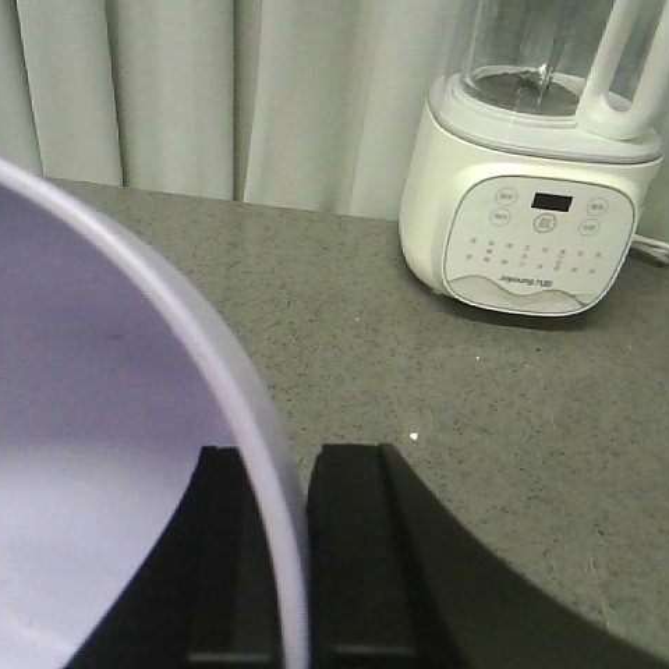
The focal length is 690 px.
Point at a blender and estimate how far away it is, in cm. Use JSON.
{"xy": [537, 159], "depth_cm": 55.6}
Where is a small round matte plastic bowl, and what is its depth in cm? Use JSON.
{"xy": [43, 375], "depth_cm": 15.7}
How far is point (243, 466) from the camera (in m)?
0.103
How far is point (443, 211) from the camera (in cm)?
59.7
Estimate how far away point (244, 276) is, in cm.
68.0
